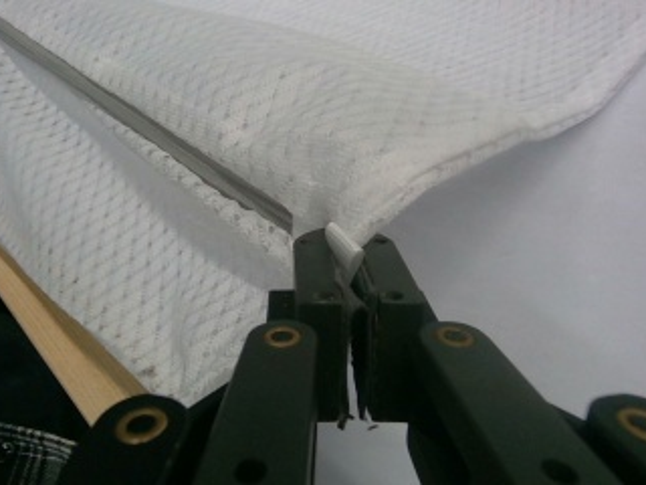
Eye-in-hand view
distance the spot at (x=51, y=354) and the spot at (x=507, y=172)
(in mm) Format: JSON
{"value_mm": 205}
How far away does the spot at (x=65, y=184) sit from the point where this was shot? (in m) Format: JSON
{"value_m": 0.183}
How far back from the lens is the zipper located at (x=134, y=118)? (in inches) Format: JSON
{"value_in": 7.0}
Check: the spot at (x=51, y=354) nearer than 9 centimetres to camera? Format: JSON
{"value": false}
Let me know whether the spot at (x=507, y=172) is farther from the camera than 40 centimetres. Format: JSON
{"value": false}
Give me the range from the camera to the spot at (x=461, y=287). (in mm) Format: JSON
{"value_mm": 160}
